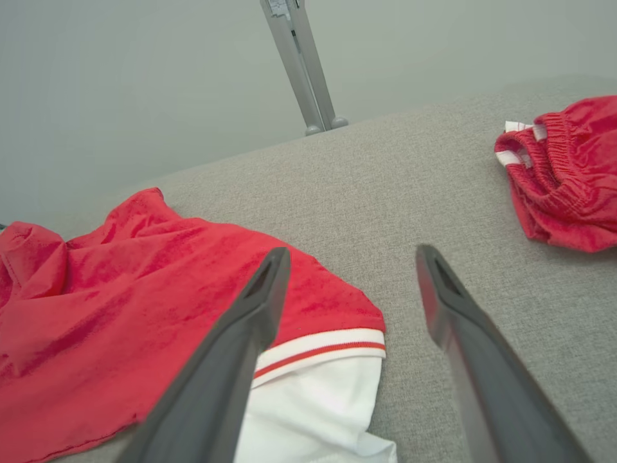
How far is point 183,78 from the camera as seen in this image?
64.1 centimetres

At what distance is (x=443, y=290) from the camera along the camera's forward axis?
0.08 m

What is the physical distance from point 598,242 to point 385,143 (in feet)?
0.74

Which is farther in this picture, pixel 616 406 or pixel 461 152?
pixel 461 152

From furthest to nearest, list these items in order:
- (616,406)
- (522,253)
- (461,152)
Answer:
(461,152) > (522,253) > (616,406)

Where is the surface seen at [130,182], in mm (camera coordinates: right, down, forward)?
(-432, -120, 812)

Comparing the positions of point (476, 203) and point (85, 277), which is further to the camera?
point (85, 277)

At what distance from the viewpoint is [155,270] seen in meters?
0.28

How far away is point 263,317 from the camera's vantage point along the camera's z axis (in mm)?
86

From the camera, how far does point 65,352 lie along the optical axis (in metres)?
0.26

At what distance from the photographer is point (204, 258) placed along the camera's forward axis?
25.3 cm

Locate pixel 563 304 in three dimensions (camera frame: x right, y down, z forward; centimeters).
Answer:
(15.8, 4.6, 17.9)

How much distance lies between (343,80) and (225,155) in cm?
31.6

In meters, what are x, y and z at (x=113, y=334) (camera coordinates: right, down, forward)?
(-0.144, 0.076, 0.247)

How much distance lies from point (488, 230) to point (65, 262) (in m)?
0.40

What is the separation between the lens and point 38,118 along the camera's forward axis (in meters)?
0.68

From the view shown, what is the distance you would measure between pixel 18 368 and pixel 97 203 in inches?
10.86

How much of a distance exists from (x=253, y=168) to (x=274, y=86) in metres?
0.33

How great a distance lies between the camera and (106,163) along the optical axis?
0.77 m

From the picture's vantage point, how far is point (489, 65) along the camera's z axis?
2.021ft

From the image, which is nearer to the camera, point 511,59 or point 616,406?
point 616,406

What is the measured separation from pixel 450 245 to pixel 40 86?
79.2 cm

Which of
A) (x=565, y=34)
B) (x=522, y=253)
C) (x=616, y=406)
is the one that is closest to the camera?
(x=616, y=406)
